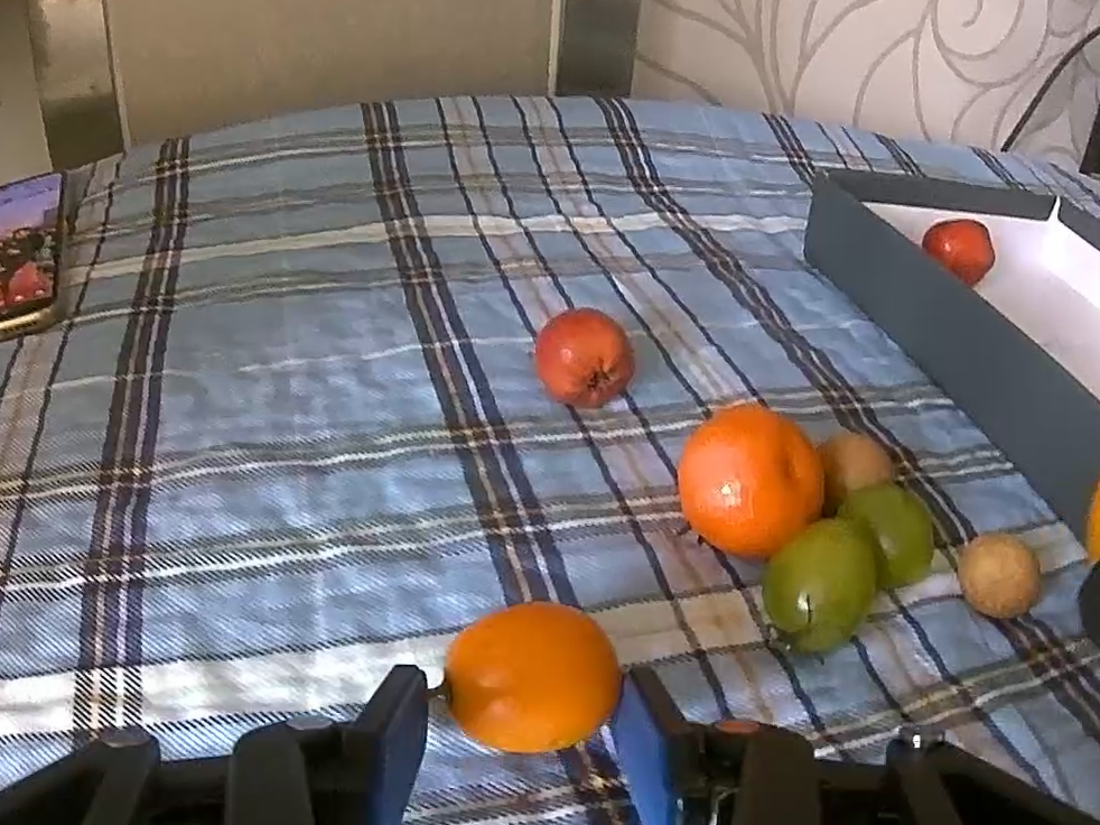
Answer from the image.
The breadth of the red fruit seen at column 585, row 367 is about 29 millimeters.
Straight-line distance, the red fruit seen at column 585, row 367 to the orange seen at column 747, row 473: 68 millimeters.
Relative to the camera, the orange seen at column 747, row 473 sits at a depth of 202 millimeters.
